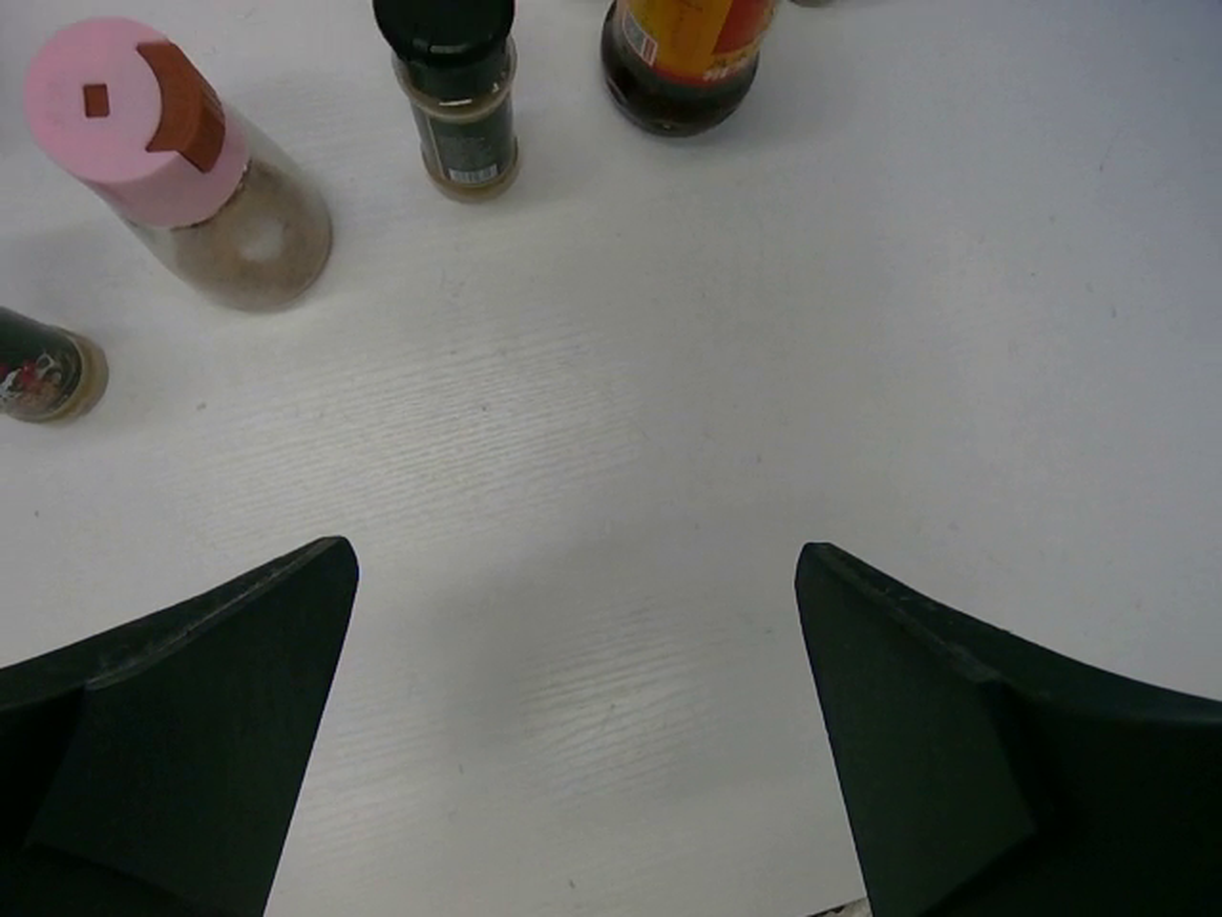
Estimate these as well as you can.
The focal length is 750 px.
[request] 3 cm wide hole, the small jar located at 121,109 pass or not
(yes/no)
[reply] no
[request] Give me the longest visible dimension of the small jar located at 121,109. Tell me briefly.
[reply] close to 11.3 cm
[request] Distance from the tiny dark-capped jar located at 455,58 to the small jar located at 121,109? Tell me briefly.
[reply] It comes to 9.1 cm.
